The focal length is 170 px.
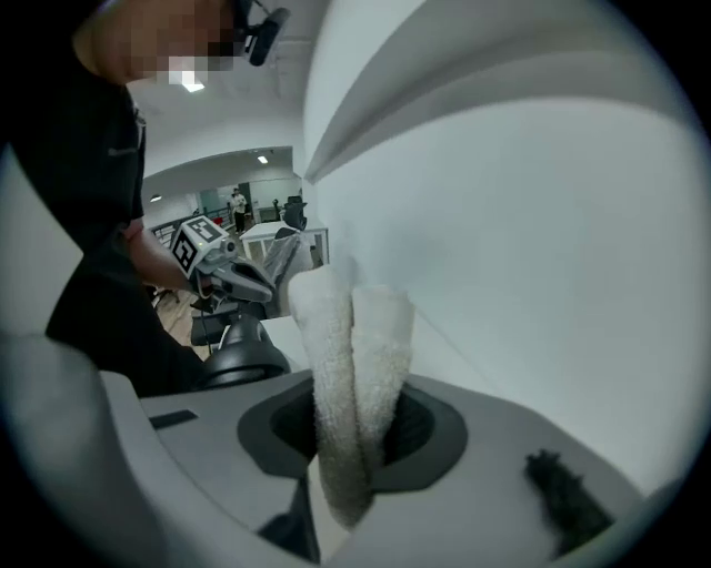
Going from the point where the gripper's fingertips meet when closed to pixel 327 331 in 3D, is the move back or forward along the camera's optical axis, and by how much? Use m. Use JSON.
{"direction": "back", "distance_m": 0.025}

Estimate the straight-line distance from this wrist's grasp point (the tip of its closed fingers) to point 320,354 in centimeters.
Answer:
3.5

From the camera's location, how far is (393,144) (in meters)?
0.467

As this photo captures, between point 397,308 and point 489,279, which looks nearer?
point 397,308

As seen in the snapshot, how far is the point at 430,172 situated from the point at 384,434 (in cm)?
49.4

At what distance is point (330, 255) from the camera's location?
2.116m

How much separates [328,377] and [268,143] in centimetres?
414.3

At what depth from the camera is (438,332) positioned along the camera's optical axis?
0.451 meters

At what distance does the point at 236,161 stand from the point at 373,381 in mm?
7171

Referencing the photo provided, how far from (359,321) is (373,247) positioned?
746 mm

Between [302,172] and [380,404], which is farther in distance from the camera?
[302,172]

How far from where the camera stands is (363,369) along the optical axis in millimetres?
74

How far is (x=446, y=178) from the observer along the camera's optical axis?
0.320 m

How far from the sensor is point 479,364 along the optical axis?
0.312 m

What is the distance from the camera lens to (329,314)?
0.278 feet

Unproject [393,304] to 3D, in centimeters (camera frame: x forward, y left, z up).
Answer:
(8.3, -2.0, -1.1)

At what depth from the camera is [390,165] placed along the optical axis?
20.50 inches

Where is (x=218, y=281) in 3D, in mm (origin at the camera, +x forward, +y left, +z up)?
(222, 216, 2)

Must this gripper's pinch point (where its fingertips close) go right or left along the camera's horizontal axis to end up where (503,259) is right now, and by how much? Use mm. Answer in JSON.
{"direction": "right", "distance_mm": 272}

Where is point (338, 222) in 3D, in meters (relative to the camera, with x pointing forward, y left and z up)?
(1.428, 0.150, 0.532)

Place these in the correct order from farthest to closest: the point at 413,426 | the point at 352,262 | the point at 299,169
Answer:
the point at 299,169, the point at 352,262, the point at 413,426

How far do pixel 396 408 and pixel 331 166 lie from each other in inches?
67.28

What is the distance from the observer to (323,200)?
6.475ft

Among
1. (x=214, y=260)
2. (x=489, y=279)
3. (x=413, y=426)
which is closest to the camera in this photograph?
(x=413, y=426)

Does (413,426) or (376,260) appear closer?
(413,426)

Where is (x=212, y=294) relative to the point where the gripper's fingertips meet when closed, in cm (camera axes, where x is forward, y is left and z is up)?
(13.1, 23.8, 3.2)

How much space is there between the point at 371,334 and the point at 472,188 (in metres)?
0.361
